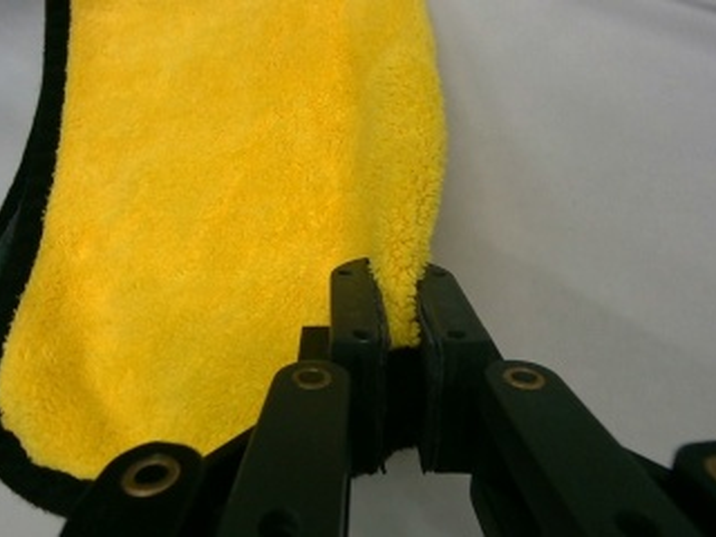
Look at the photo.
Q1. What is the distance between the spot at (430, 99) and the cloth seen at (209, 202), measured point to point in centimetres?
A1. Looks like 7.8 cm.

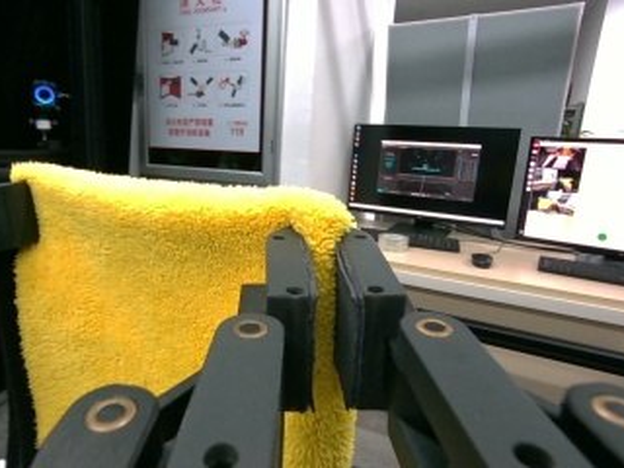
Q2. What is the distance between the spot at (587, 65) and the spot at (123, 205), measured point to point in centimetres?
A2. Looks like 305.3 cm.

